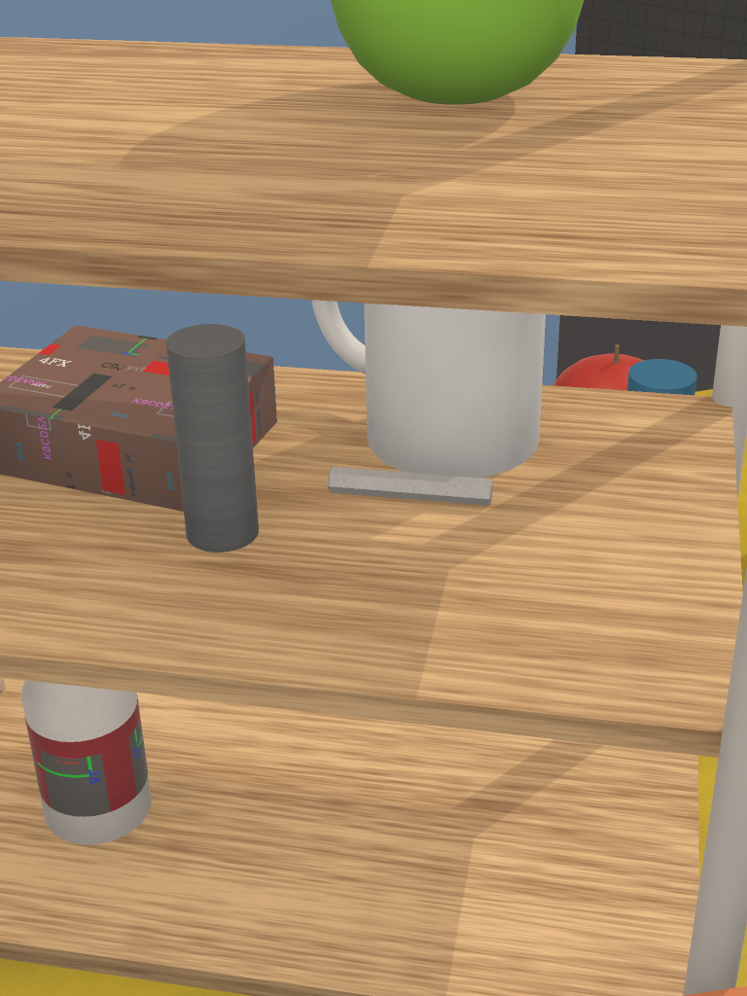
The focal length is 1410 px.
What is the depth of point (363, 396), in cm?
57.2
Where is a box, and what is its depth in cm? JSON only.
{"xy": [106, 416], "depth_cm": 49.8}
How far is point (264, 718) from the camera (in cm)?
60.7
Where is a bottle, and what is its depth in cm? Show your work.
Pixel: (88, 760)
Edge pixels: (34, 765), (144, 750)
Size in pixels = √((144 − 34)² + (765 − 750)²) = 111 px
Actual size ≈ 4.1 cm
Distance from the camera = focal length × actual size ÷ size in pixels = 1410 × 4.1 ÷ 111 = 52.1 cm
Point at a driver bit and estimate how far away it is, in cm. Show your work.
Pixel: (410, 485)
Edge pixels: (329, 479), (491, 492)
Size in pixels = √((491 − 329)² + (492 − 479)²) = 163 px
Actual size ≈ 5.8 cm
Distance from the camera = focal length × actual size ÷ size in pixels = 1410 × 5.8 ÷ 163 = 50.2 cm
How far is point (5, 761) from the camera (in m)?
0.587
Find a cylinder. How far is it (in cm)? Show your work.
Pixel: (213, 436)
Edge pixels: (203, 324), (226, 550)
Size in pixels = √((226 − 203)² + (550 − 324)²) = 227 px
Actual size ≈ 7.7 cm
Distance from the camera = focal length × actual size ÷ size in pixels = 1410 × 7.7 ÷ 227 = 47.8 cm
